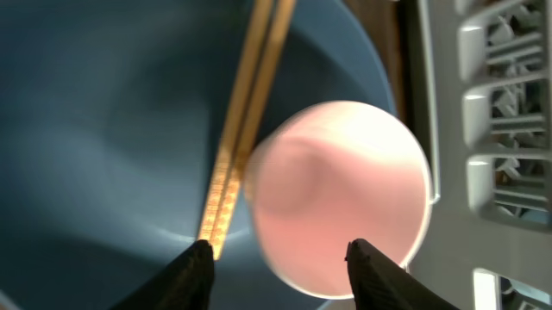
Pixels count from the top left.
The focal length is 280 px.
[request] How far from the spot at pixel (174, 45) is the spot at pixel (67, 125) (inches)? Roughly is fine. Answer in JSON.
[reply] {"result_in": 3}
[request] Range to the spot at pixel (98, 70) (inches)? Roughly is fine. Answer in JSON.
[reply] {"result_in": 6}
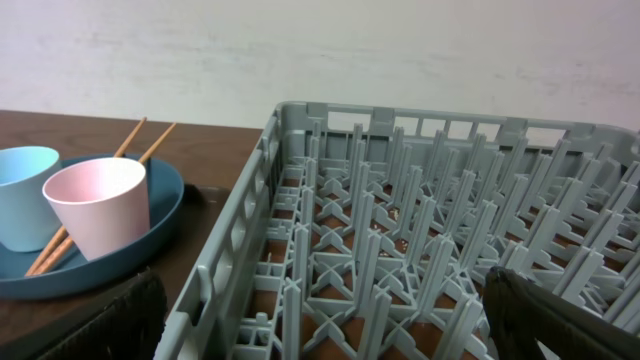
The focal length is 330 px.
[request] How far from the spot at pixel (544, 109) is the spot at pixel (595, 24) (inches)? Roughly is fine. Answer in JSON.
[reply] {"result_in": 6}
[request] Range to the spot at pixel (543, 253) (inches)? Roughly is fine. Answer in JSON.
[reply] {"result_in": 14}
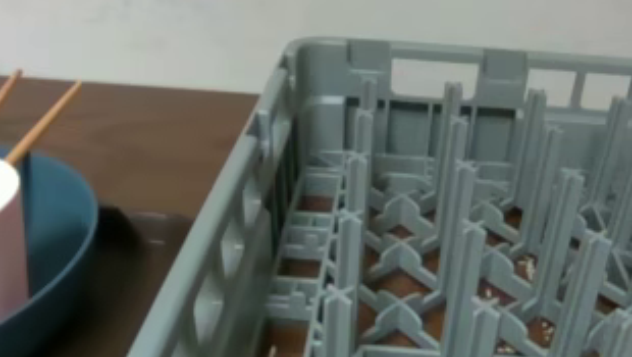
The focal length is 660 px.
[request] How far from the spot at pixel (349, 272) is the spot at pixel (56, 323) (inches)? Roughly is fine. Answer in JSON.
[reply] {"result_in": 6}
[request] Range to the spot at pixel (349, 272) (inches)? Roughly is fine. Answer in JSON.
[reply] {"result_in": 12}
